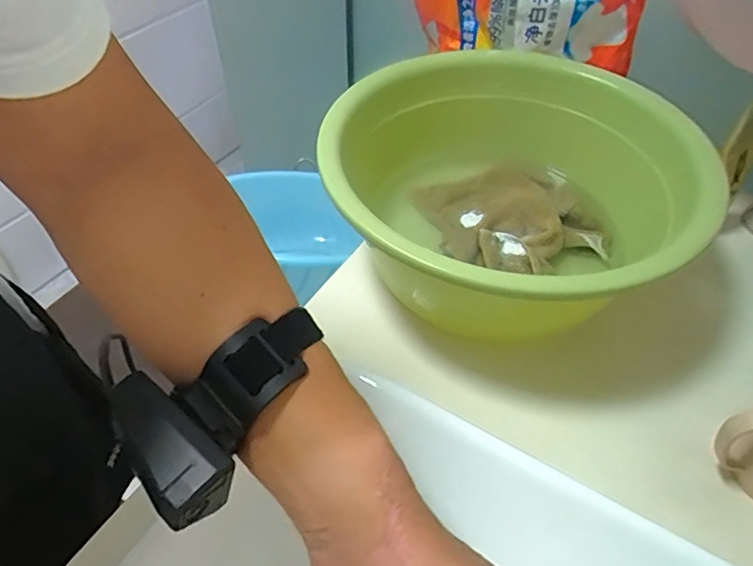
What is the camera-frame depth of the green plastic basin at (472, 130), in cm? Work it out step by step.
Opposite edges: (323, 184), (729, 184)
Actual size parallel to the image plane ≈ 39.6 cm
Apparent size = 729 - 323 = 406 px
Focal length ≈ 520 px
Depth = focal length × actual size / apparent size = 520 × 39.6 / 406 = 50.7 cm
